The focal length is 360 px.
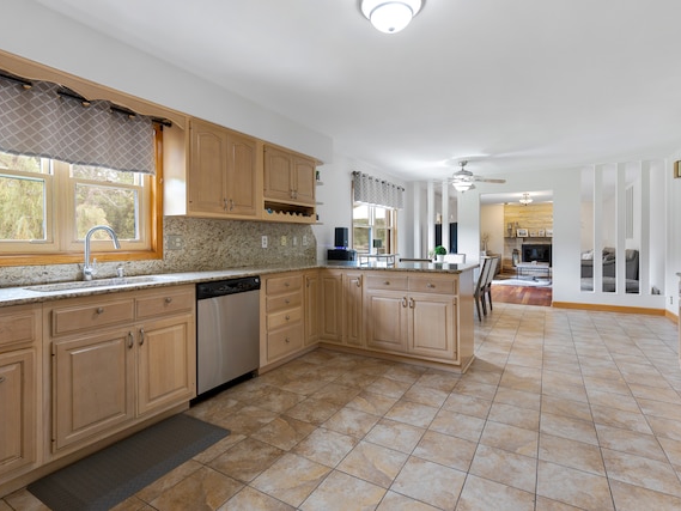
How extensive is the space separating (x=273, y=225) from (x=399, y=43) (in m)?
2.18

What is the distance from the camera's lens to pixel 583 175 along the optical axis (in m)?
6.73

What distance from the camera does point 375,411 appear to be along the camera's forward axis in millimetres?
2404

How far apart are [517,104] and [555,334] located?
8.86ft

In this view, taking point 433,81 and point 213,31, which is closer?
point 213,31

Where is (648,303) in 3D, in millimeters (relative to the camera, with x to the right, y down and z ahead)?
(4666, 726, 5425)

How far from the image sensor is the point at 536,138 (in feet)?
14.3

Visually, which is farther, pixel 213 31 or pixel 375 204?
pixel 375 204

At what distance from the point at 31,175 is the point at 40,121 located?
0.33m

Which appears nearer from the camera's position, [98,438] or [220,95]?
[98,438]

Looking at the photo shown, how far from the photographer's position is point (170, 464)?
6.08 ft

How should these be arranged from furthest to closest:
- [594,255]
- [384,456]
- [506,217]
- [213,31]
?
[506,217], [594,255], [213,31], [384,456]

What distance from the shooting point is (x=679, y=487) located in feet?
5.28

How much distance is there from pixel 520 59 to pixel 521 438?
246 cm

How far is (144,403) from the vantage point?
7.10ft

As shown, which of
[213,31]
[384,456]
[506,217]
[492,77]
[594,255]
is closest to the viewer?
[384,456]

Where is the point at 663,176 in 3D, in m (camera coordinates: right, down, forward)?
(4.77, -1.16, 5.28)

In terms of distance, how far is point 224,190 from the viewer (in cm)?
301

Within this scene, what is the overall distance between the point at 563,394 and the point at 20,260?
11.9ft

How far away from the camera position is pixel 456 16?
2.04 m

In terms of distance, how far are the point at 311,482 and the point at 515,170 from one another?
6151 mm

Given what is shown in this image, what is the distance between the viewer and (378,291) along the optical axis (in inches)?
133

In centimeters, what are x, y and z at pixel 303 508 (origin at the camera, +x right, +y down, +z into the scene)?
(-16, 107, 154)
